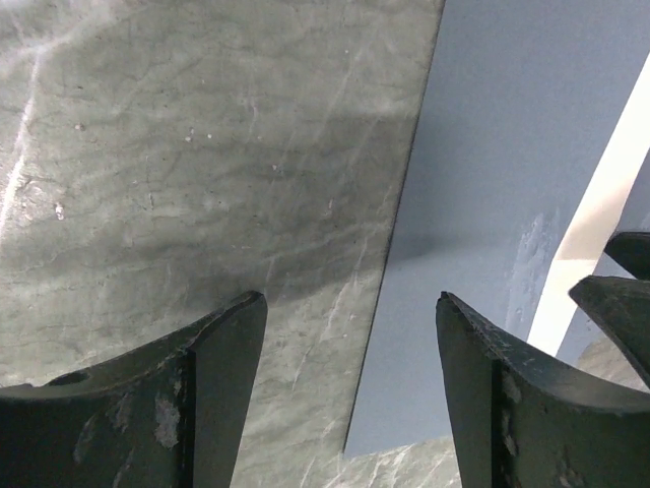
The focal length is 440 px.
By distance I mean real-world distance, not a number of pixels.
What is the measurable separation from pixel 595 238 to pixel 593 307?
0.049 metres

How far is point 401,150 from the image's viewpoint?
0.146 meters

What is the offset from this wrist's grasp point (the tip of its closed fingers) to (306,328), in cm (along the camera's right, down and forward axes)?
(-1.5, 1.4, 2.0)

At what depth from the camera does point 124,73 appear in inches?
4.40

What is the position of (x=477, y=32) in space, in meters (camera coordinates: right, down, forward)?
(0.049, -0.067, 0.135)

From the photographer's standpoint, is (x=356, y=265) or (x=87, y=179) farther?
(x=356, y=265)

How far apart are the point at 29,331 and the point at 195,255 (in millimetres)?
51

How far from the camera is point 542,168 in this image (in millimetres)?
170

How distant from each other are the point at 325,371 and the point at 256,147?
0.325ft

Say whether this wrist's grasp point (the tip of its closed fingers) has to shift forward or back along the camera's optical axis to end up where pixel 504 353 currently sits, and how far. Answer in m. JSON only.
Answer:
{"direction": "back", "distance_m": 0.062}

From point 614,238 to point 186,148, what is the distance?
0.197 m

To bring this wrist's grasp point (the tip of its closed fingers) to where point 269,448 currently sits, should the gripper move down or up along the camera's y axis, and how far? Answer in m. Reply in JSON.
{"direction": "down", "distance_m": 0.072}

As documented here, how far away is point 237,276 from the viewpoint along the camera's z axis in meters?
0.148

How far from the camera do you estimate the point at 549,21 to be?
0.141 m

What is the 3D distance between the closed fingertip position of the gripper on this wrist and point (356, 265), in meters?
0.018

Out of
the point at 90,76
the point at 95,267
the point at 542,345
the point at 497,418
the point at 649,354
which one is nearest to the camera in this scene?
the point at 497,418

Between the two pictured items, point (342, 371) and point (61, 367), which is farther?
point (342, 371)

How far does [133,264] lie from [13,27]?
64 mm

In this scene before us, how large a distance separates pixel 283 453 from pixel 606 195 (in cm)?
19.0

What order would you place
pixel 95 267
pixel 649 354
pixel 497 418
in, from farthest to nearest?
pixel 649 354
pixel 95 267
pixel 497 418

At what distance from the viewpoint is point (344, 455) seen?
0.706 feet

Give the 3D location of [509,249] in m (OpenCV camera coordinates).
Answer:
(0.080, 0.002, 0.184)

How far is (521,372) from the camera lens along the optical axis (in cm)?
7.6

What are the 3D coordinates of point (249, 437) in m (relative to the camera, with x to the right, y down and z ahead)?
(-0.031, 0.081, 0.187)

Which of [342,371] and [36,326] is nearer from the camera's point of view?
[36,326]

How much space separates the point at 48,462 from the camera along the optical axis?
0.189 ft

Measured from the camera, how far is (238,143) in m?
0.128
